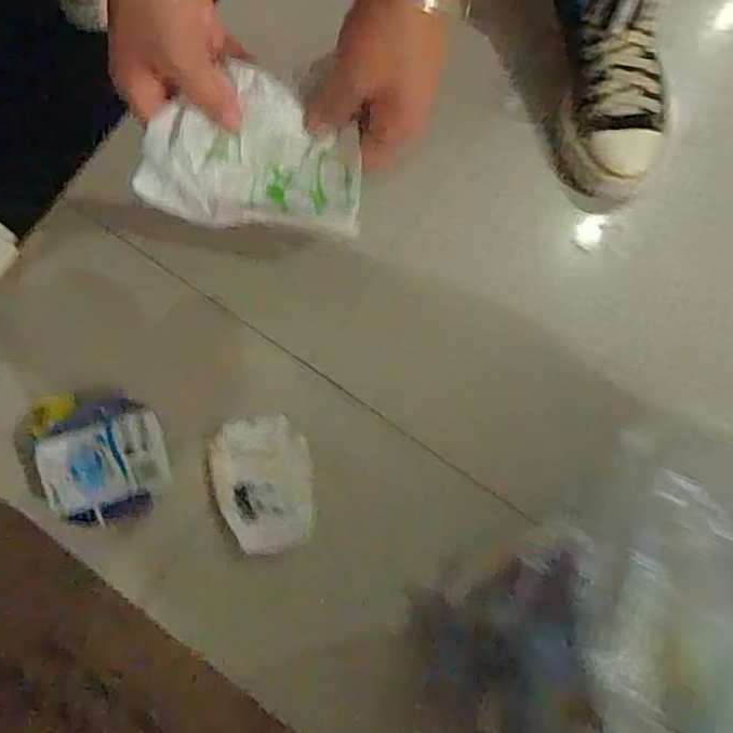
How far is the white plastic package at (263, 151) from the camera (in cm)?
37.8
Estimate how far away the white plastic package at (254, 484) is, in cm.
55.0
